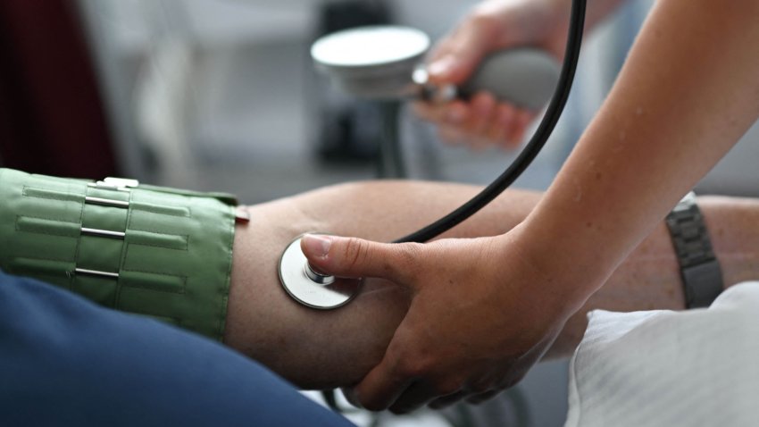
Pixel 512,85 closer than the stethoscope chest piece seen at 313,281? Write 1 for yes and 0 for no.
0
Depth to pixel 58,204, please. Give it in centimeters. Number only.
63.8
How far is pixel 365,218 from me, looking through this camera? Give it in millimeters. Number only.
711
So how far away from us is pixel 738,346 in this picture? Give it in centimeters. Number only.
57.9
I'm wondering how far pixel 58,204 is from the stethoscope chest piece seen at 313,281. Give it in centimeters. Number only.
13.6
